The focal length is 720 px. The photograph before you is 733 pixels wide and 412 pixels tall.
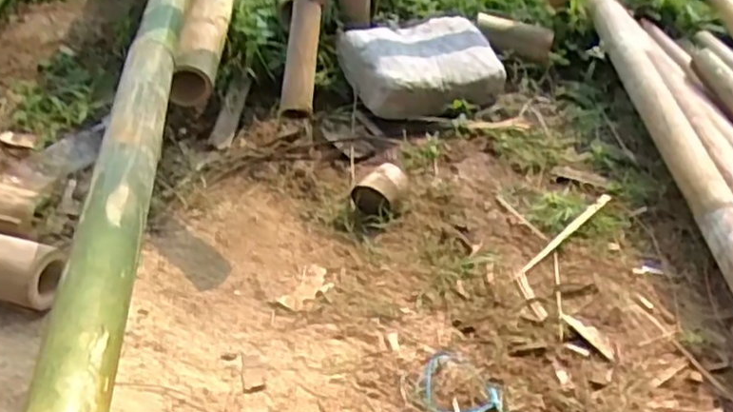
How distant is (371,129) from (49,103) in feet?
1.676

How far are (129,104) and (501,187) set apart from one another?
53.2 cm

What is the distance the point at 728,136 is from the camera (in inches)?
40.10

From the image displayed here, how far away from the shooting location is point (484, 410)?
0.761 meters

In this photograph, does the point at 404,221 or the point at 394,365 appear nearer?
the point at 394,365

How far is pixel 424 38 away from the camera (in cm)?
122.2

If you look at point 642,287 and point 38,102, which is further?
point 38,102

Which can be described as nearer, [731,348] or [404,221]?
[731,348]

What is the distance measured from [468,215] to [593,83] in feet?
1.358

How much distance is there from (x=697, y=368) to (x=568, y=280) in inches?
7.13

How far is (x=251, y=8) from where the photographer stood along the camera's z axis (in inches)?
49.21

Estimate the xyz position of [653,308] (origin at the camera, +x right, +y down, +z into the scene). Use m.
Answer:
(0.357, 0.127, 0.891)

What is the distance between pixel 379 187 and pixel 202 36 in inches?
15.08

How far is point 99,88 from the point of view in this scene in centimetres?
116.5

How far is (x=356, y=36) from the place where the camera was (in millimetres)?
1166

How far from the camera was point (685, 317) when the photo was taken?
2.887ft

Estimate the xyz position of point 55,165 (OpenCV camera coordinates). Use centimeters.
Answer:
(-45.0, -5.9, 105.0)

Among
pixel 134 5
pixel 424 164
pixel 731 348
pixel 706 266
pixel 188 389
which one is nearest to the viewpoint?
pixel 188 389

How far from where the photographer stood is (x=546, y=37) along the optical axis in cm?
127.1

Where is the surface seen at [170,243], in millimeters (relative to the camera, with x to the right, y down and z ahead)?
(-253, 48, 937)

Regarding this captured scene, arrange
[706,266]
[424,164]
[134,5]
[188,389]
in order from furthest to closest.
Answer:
[134,5]
[424,164]
[706,266]
[188,389]

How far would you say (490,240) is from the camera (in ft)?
3.203

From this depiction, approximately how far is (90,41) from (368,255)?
2.194 feet
